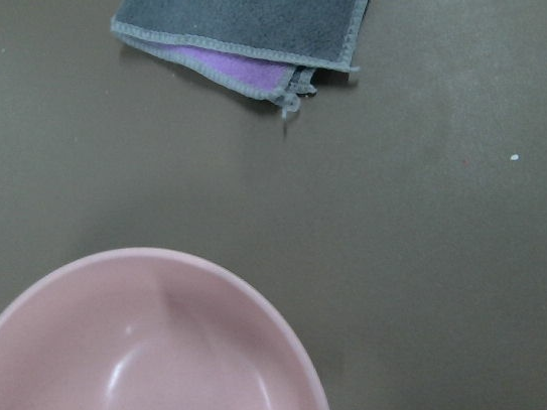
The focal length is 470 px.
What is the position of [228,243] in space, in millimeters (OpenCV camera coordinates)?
(-22, 18, 224)

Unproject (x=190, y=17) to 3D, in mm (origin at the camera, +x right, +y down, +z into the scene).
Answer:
(-43, -98, 243)

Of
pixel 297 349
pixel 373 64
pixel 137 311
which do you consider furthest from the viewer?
pixel 373 64

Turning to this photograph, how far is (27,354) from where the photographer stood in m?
0.188

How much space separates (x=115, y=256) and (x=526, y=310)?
0.163 meters

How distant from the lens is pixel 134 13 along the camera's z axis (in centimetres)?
25.1

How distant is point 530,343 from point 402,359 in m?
0.050

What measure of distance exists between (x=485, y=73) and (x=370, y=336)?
128 millimetres

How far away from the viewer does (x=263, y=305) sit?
181 mm

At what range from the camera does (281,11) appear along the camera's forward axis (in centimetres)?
23.1

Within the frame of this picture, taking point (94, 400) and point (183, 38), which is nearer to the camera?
point (94, 400)

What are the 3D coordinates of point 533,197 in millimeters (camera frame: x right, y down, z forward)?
(108, -3, 191)

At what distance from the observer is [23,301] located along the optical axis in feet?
0.590

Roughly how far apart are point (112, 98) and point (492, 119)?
19.4 centimetres

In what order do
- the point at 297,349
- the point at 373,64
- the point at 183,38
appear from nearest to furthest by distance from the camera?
the point at 297,349, the point at 373,64, the point at 183,38

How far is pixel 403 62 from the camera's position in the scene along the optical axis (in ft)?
0.711

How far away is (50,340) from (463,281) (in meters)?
0.170

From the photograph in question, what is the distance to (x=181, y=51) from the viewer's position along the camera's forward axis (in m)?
0.241

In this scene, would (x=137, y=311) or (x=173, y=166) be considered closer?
(x=137, y=311)

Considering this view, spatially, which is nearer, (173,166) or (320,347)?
(320,347)

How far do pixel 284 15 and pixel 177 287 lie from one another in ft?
0.462

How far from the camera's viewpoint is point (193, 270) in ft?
0.596

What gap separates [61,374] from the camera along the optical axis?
197 millimetres
